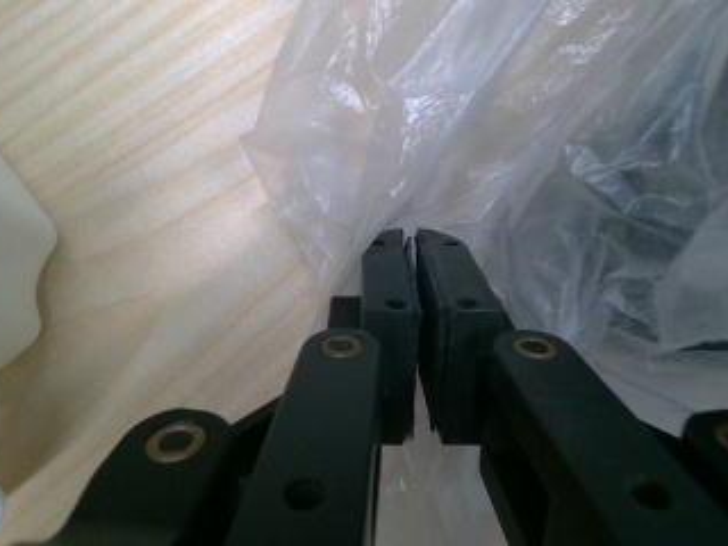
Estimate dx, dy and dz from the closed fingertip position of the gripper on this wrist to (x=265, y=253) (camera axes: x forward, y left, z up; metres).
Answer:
(0.004, 0.035, 0.006)

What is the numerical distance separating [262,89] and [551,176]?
2.72 inches

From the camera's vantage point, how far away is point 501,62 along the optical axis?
10.7cm

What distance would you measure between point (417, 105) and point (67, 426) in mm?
103

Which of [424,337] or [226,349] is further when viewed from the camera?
[226,349]

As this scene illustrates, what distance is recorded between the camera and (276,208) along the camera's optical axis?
113 millimetres

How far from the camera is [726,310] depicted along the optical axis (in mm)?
97

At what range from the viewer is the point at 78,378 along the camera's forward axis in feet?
0.360

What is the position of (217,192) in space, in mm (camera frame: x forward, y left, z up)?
(117, 34, 19)

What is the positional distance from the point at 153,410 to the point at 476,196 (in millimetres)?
84

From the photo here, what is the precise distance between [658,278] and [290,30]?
9.7 centimetres

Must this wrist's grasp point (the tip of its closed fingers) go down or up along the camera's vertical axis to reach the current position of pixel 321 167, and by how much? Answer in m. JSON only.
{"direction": "up", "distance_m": 0.025}

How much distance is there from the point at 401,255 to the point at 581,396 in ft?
0.143

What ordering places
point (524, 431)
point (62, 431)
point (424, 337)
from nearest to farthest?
point (524, 431) → point (424, 337) → point (62, 431)

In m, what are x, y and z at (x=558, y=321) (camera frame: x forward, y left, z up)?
(0.099, -0.039, -0.010)

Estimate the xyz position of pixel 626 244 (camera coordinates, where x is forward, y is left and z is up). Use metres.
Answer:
(0.101, -0.054, 0.006)

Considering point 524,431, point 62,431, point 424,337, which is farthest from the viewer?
point 62,431

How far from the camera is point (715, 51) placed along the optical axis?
10.5 centimetres

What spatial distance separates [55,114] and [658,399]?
14.8 cm

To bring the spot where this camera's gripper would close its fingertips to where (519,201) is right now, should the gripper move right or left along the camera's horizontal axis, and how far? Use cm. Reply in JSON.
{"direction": "right", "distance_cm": 2.0}

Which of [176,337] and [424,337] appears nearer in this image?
[424,337]

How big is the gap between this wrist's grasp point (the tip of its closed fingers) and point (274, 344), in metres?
0.036

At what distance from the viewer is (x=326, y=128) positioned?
0.351ft

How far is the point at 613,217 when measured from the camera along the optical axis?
101 mm

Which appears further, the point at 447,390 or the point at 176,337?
the point at 176,337

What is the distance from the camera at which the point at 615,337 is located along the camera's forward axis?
9.8 centimetres

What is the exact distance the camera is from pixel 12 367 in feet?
0.361
